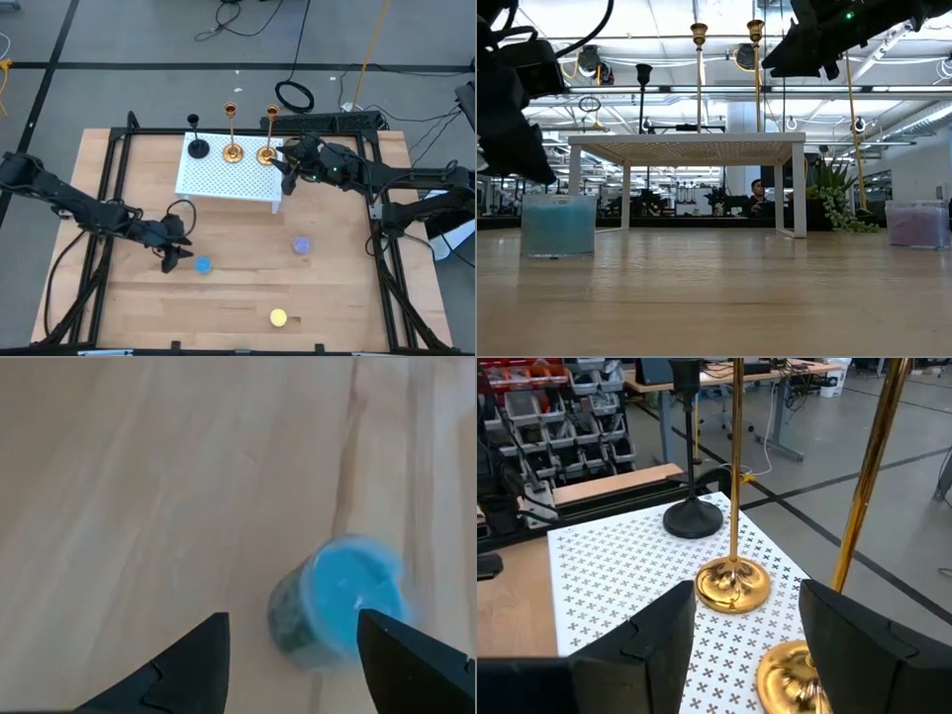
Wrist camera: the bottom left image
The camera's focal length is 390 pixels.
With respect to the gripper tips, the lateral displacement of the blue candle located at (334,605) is 2.0cm right.
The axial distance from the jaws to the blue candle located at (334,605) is 3.6cm.
